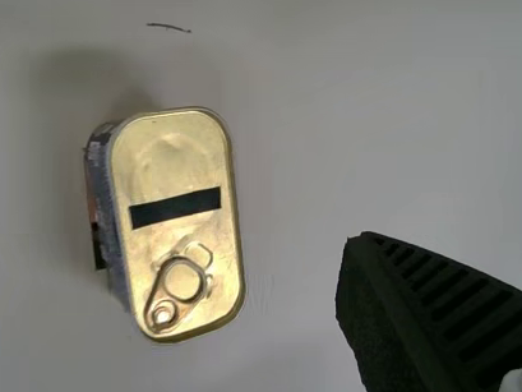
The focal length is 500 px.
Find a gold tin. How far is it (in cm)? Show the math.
Position in the image: (169, 156)
Opposite edges: (163, 111), (191, 336)
Size in pixels = √((191 − 163)² + (336 − 111)²) = 227 px
Real size ≈ 9.5 cm
Distance from the camera = focal length × real size / size in pixels = 500 × 9.5 / 227 = 20.9 cm
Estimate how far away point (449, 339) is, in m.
0.081
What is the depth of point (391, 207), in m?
0.331
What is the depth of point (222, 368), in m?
0.287
